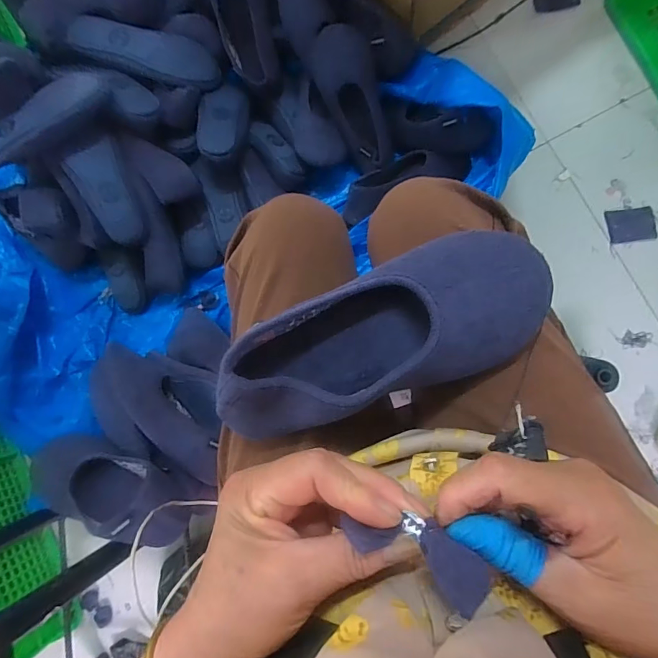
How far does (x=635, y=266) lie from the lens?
2.539 ft

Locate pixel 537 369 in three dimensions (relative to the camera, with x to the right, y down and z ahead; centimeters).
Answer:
(15.4, 3.0, 31.4)

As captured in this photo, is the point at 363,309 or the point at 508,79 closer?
the point at 363,309

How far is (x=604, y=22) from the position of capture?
81.1 cm

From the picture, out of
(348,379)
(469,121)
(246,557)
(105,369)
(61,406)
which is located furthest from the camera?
(61,406)

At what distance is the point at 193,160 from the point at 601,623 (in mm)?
811

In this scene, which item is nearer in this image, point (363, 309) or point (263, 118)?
point (363, 309)

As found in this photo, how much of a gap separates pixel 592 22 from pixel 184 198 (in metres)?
0.85

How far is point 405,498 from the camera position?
20.4 cm

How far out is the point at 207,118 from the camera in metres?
0.76

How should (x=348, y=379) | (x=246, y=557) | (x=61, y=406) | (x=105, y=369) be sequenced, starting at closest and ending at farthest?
(x=246, y=557)
(x=348, y=379)
(x=105, y=369)
(x=61, y=406)

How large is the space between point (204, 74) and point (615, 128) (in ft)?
2.54

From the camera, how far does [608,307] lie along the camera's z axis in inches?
30.68

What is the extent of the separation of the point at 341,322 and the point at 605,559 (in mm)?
215

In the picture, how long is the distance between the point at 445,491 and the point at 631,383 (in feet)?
2.44

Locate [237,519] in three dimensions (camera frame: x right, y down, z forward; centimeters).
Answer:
(-4.3, 9.0, 20.0)

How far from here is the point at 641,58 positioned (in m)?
0.80

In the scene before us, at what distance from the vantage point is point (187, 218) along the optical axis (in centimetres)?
80.1

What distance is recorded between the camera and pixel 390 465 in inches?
12.09

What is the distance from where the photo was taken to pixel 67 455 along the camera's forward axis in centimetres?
59.4

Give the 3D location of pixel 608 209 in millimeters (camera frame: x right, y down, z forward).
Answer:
(519, -222, 789)

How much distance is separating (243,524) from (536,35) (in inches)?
40.28
